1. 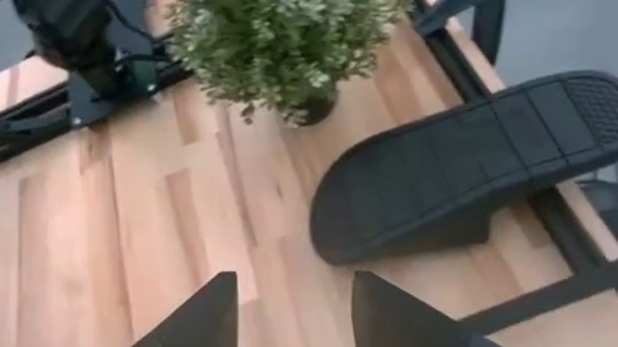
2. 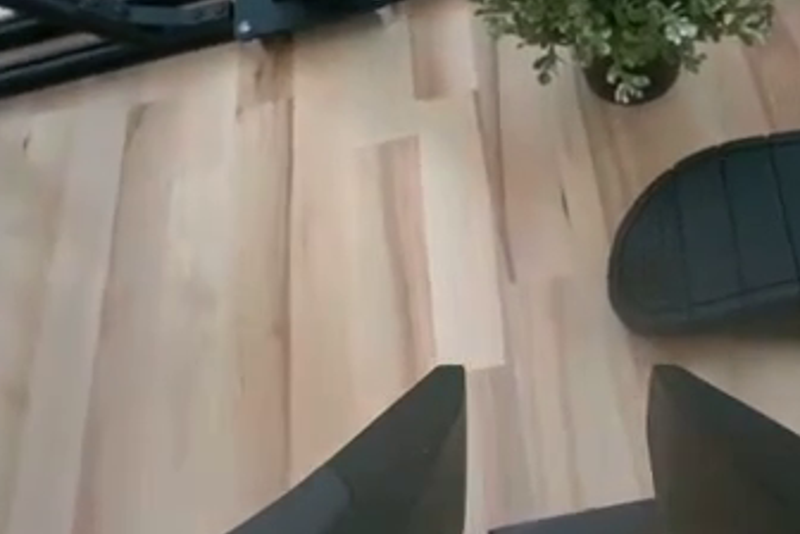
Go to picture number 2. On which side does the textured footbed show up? right
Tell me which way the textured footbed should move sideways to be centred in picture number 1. left
